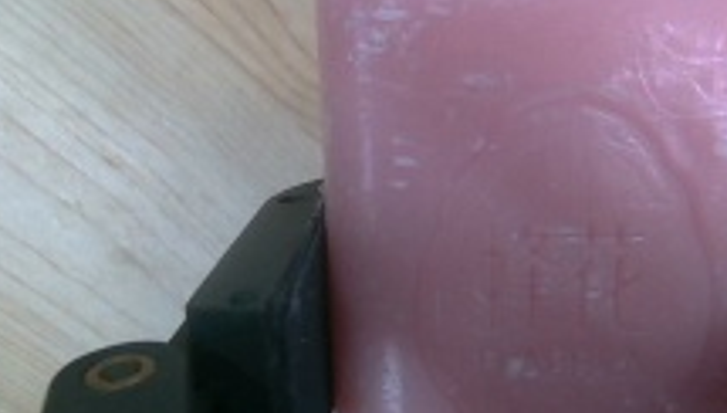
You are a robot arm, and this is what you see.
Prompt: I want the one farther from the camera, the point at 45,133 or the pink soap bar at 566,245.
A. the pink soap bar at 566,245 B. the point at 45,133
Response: B

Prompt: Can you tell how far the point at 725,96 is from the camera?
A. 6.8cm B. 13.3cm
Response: A

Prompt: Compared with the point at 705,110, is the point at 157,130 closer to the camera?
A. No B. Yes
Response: A

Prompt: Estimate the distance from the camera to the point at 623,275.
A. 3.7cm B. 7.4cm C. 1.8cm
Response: B

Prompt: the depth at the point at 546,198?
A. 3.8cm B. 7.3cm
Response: B

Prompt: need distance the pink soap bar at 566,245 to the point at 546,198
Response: 0.5cm

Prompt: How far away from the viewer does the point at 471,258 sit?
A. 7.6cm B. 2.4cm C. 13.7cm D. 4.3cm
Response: A

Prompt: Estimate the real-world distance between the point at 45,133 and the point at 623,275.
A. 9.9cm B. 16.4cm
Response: A

